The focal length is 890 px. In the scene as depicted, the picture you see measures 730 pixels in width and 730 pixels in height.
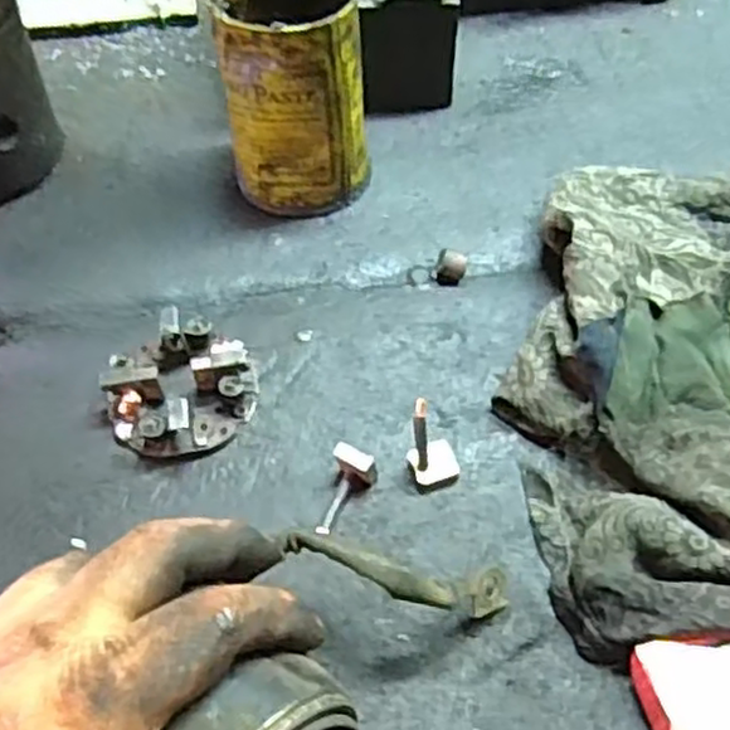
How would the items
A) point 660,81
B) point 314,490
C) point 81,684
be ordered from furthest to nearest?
point 660,81 > point 314,490 > point 81,684

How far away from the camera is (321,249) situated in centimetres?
48.6

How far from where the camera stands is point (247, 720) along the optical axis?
0.862 ft

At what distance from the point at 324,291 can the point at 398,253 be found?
4.6cm

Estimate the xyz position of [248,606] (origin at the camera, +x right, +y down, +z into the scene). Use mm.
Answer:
(-35, 74, 275)

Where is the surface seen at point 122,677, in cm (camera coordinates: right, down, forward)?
(-6.5, 8.5, 24.7)

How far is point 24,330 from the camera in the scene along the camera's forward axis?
47.2 cm

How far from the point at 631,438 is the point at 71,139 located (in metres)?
0.374

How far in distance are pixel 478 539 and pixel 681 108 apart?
0.326m

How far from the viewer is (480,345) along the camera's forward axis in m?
0.443

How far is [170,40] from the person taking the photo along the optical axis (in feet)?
1.969

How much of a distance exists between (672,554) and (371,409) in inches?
6.02

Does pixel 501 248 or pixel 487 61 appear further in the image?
pixel 487 61

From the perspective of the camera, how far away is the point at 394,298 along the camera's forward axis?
1.522ft

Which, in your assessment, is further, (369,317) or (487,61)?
(487,61)

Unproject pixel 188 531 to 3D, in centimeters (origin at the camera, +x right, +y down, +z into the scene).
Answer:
(-5.7, 5.4, 29.5)

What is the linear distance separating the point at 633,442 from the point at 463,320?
117 millimetres

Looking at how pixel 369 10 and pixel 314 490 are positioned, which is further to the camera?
pixel 369 10

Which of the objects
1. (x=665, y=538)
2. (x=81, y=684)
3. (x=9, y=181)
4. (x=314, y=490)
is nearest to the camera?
(x=81, y=684)

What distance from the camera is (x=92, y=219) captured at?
50.9 cm

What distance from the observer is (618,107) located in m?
0.554

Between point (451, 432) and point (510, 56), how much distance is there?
30.0 centimetres

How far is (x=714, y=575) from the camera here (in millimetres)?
329
